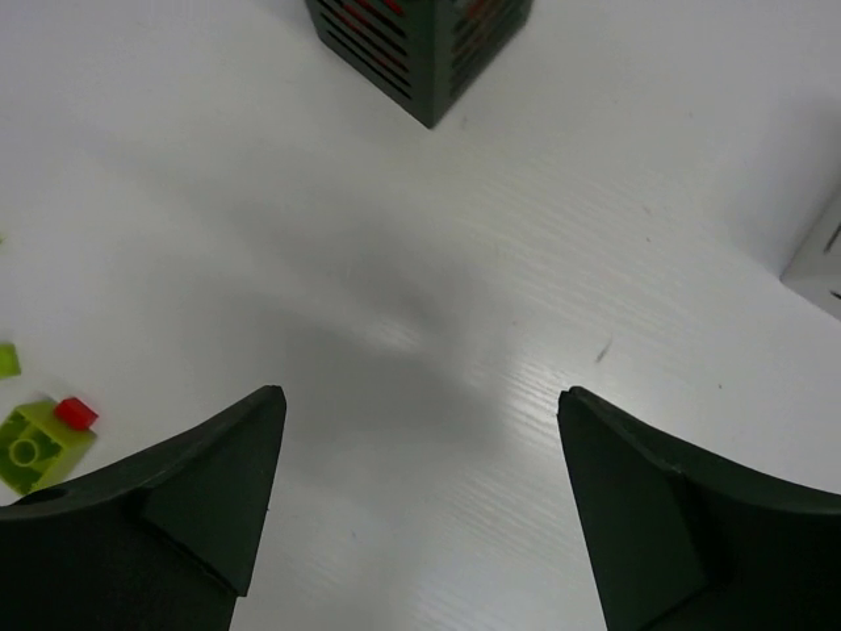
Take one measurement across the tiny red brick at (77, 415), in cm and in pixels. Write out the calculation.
Real size ≈ 1.8 cm
Edge pixels: (60, 402), (91, 425)
Apparent size = sqrt((91 - 60)^2 + (425 - 402)^2) = 39 px
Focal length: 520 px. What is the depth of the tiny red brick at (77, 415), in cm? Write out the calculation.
Depth = focal length * real size / apparent size = 520 * 1.8 / 39 = 24.0 cm
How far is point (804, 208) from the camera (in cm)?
25.5
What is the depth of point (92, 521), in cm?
6.4
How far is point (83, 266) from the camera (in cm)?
25.9
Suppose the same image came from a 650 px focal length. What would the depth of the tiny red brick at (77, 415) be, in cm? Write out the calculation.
Depth = focal length * real size / apparent size = 650 * 1.8 / 39 = 30.0 cm
